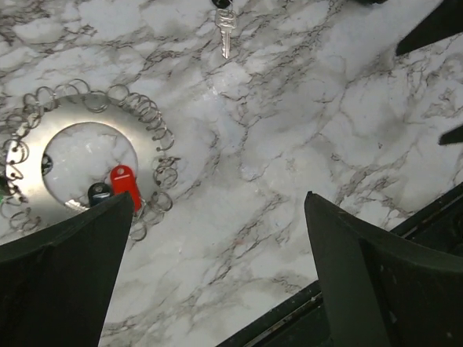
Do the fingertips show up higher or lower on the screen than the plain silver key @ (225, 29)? Lower.
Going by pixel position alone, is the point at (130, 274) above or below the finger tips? Below.
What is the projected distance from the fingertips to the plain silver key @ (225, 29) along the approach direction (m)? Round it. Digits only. 0.24
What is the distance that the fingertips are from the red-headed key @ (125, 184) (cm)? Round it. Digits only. 18
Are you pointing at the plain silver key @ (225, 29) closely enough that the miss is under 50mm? Yes.
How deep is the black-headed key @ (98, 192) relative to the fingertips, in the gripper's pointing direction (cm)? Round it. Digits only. 8
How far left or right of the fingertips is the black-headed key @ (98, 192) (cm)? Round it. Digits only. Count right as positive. -12
